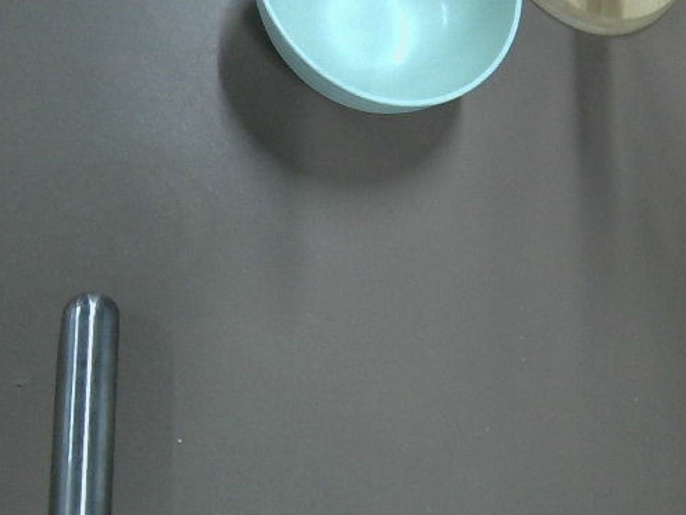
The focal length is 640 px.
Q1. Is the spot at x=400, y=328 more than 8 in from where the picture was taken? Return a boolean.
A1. true

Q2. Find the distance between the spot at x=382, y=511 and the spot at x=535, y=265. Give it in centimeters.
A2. The distance is about 15.9 cm.

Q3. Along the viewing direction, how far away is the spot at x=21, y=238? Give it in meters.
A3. About 0.288 m from the camera.

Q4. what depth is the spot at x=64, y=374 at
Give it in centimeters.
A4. Somewhere near 27.1 cm.

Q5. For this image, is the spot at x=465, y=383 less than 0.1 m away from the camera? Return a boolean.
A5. false

